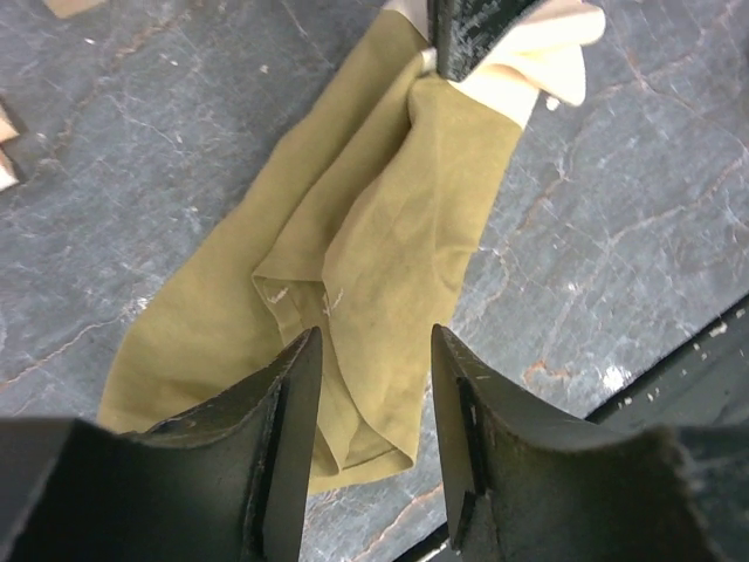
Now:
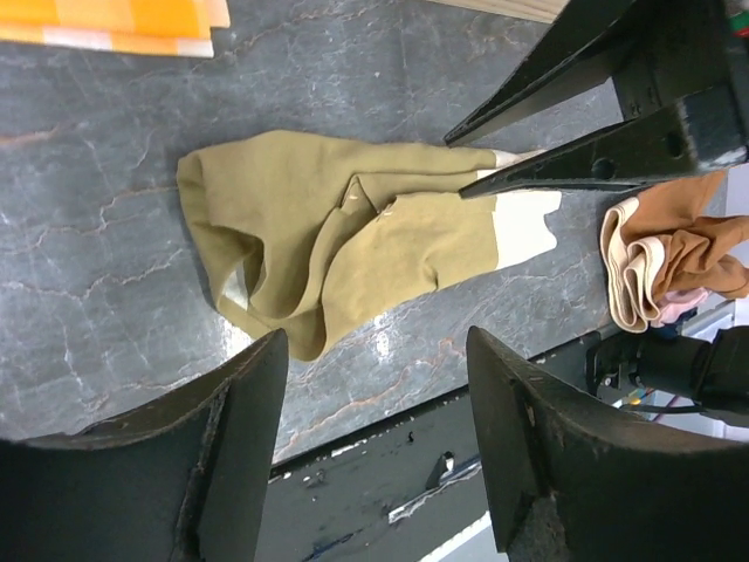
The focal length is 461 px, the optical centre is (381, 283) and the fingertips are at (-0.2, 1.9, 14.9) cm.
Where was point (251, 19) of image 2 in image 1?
[53, 102]
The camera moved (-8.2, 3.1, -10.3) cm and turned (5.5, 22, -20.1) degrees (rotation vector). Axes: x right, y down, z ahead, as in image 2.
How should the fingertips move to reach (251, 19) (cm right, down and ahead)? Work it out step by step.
Same point in image 1: (53, 102)
Lens distortion: small
Corrected for the turn = (53, 102) rotated by (-5.5, -22, 20.1) degrees = (-167, -88)
Parallax in x = -167 - 251 = -418 px
Pixels from centre = -167 - 381 = -548 px
Depth = (focal length · move right - pixels from centre · move ahead) / parallax = (461 · (-8.2) - (-548) · (-10.3)) / (-418) = (-3780.2 - 5644.4) / (-418) = -9424.6 / (-418) = 22.5 cm
Right of the camera ≈ -6.4 cm
Down from the camera ≈ -13.1 cm
Offset = (right, down, depth) - fingertips = (-6.4, -13.1, 22.5) - (-0.2, 1.9, 14.9) = (-6.2, -15.0, 7.6) cm
Between the fingers? no
